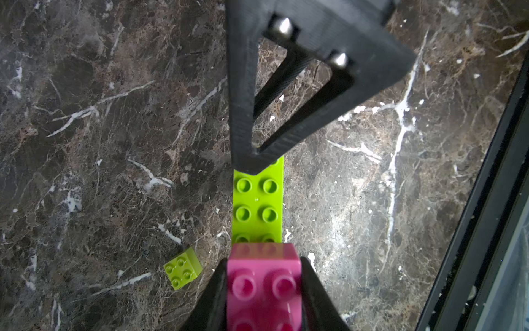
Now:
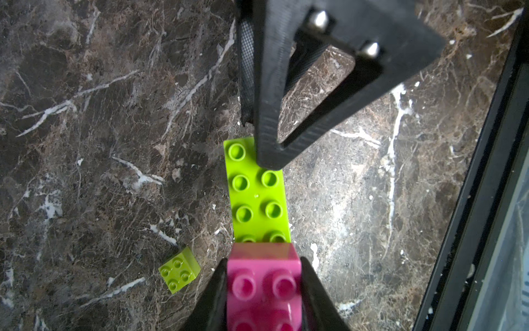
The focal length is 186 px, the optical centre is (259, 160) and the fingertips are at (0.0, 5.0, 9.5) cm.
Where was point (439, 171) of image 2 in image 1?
[442, 190]
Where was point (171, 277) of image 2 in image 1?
[175, 275]
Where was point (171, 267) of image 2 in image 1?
[175, 265]
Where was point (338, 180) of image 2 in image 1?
[337, 193]
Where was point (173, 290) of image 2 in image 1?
[176, 287]
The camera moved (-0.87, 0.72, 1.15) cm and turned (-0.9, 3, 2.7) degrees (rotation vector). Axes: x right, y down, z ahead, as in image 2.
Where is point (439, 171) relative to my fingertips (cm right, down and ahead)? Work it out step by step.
Same point in image 1: (442, 190)
Lens distortion: small
Without the rotation = (442, 190) rotated by (0.9, -3, -2.7) degrees = (424, 178)
Disparity in x = 424 - 439 = -15 px
Pixels from centre = 424 - 259 = 165 px
Depth = (focal length * move right - pixels from centre * move ahead) / disparity = (186 * (-0.87) - 165 * 1.15) / (-15) = (-161.82 - 189.75) / (-15) = -351.57 / (-15) = 23.4 cm
Right of the camera ≈ 22.8 cm
Down from the camera ≈ 1.3 cm
From the fingertips = (right, down, depth) - fingertips = (22.8, 1.3, 23.4) - (0.0, 5.0, 9.5) = (22.8, -3.7, 13.9) cm
Would closing now pinch that exact spot? no
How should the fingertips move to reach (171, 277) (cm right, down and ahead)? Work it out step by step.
Same point in image 1: (175, 275)
Lens distortion: small
Without the rotation = (175, 275) rotated by (0.9, -3, -2.7) degrees = (169, 278)
Disparity in x = 169 - 171 = -2 px, too small to triangulate
Depth by eye ≈ 20.6 cm
Right of the camera ≈ -9.8 cm
Down from the camera ≈ 12.2 cm
From the fingertips = (right, down, depth) - fingertips = (-9.8, 12.2, 20.6) - (0.0, 5.0, 9.5) = (-9.8, 7.2, 11.1) cm
Would closing now pinch that exact spot? no
